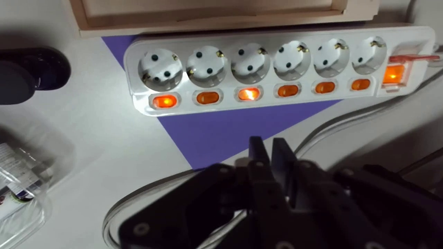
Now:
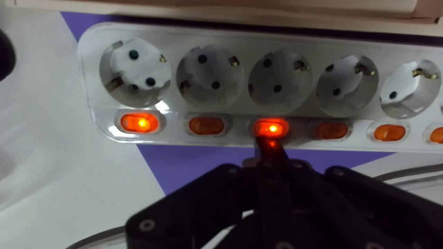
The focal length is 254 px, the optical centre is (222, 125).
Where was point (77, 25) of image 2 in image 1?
[111, 42]
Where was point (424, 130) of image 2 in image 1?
[347, 83]
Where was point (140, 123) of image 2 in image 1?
[165, 101]
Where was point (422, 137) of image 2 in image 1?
[347, 87]
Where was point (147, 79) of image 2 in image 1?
[165, 72]
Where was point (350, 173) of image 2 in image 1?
on the gripper
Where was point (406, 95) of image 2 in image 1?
[333, 61]
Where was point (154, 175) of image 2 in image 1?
[172, 141]
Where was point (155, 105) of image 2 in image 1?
[174, 89]
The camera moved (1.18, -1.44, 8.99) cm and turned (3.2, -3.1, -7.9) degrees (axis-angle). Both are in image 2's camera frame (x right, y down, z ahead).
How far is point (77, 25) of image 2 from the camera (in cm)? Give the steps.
Match in image 1: (111, 42)
Lens distortion: small
Without the rotation = (111, 42) rotated by (-3.2, 3.1, 7.9) degrees = (140, 46)
Disparity in x = 140 − 77 = 63 px
Pixels from centre = 140 − 222 = -82 px
Depth = (focal length × move right − pixels from centre × move ahead) ÷ disparity = (254 × 1.18 − (-82) × 8.99) ÷ 63 = (299.72 − (-737.18)) ÷ 63 = 1036.9 ÷ 63 = 16.5 cm
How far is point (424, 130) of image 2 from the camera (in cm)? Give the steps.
Match in image 1: (347, 83)
Lens distortion: small
Without the rotation = (347, 83) rotated by (-3.2, 3.1, 7.9) degrees = (367, 115)
Disparity in x = 367 − 424 = -57 px
Pixels from centre = 367 − 222 = 145 px
Depth = (focal length × move right − pixels from centre × move ahead) ÷ disparity = (254 × 1.18 − 145 × 8.99) ÷ (-57) = (299.72 − 1303.55) ÷ (-57) = -1003.83 ÷ (-57) = 17.6 cm
